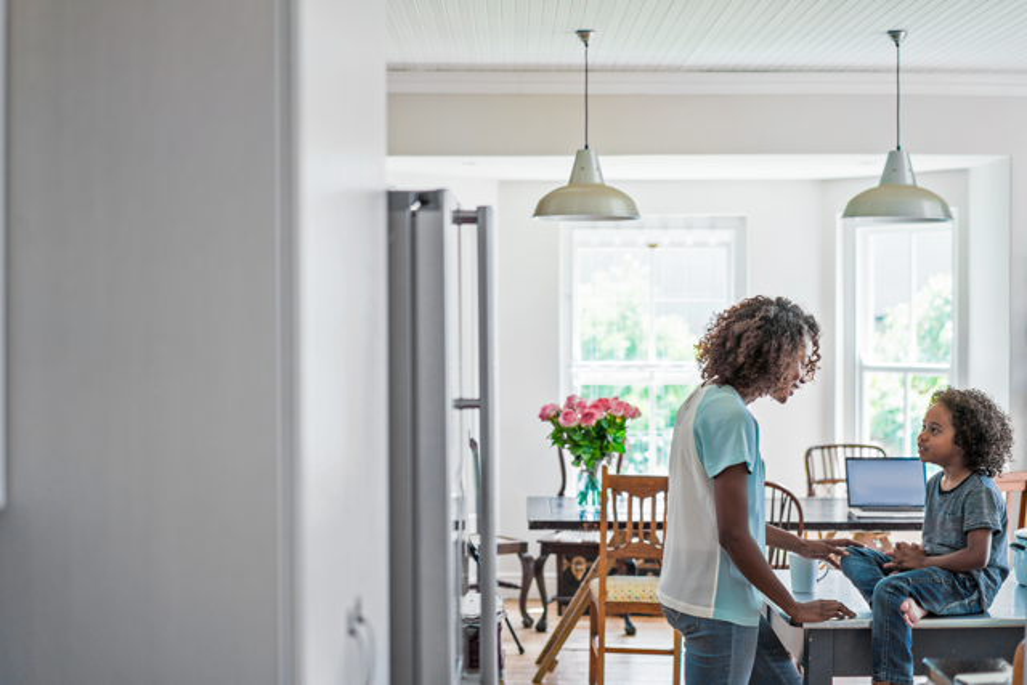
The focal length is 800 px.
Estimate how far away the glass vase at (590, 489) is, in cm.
369.1
